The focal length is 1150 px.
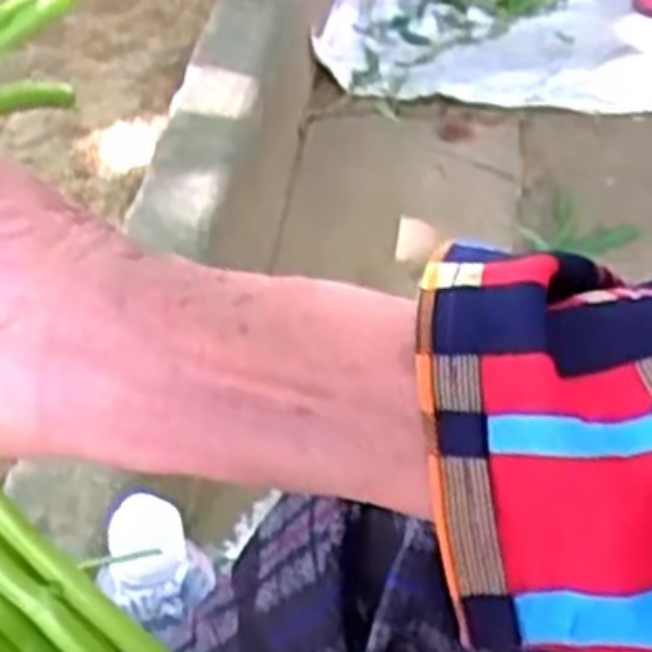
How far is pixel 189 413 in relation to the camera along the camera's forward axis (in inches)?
10.36

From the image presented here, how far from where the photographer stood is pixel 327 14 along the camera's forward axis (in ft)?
4.297

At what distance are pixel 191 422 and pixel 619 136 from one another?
994mm

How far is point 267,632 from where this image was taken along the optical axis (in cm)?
38.4

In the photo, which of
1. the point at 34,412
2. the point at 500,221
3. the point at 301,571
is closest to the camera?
the point at 34,412

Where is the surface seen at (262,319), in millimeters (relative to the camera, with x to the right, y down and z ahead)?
(-15, -2, 267)

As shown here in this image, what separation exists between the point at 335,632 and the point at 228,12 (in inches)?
36.51

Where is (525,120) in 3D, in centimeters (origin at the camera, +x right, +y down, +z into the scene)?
(21.2, -22.0, 122.2)

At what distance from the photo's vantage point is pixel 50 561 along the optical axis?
285 millimetres

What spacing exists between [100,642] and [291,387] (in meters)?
0.086

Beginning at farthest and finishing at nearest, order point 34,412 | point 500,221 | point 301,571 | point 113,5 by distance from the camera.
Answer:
point 113,5 > point 500,221 > point 301,571 > point 34,412

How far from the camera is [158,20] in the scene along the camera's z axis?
49.42 inches

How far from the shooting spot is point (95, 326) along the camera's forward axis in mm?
256

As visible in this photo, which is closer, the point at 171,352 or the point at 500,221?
the point at 171,352

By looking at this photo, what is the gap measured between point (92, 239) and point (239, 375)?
0.046 metres

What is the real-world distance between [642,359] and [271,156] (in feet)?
2.854

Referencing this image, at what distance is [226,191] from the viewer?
995 millimetres

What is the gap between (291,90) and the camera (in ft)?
3.870

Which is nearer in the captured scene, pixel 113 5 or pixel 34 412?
pixel 34 412

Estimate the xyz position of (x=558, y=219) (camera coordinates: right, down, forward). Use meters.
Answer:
(0.227, -0.104, 1.131)

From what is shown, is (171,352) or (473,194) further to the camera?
(473,194)

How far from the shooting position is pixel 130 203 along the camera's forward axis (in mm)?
1005

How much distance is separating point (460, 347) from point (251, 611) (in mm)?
168
